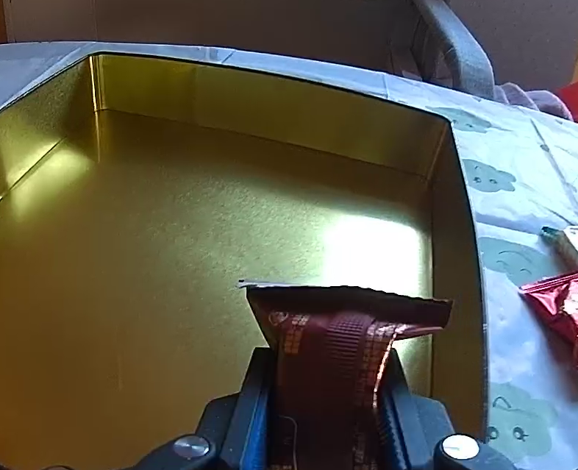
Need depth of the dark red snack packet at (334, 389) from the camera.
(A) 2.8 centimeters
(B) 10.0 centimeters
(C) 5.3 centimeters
B
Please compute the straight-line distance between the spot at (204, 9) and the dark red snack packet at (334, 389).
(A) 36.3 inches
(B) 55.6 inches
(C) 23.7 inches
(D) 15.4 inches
B
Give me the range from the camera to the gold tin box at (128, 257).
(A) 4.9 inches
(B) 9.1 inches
B
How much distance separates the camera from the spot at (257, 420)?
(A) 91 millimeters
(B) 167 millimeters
A
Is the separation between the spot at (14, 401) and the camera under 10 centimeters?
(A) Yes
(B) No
B
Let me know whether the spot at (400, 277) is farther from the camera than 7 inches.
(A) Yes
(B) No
A
